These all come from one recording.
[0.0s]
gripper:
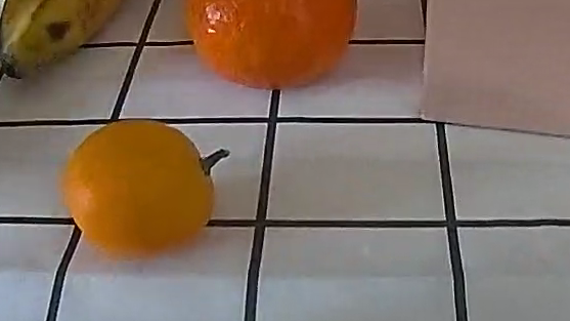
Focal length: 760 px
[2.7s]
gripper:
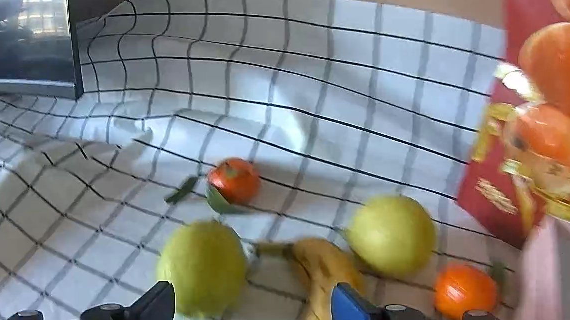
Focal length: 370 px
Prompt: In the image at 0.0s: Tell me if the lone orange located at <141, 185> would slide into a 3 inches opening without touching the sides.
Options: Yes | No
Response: Yes

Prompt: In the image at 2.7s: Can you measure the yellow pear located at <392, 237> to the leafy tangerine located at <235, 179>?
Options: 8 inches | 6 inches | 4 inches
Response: 6 inches

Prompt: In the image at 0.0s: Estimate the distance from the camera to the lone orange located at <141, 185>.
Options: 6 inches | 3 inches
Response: 6 inches

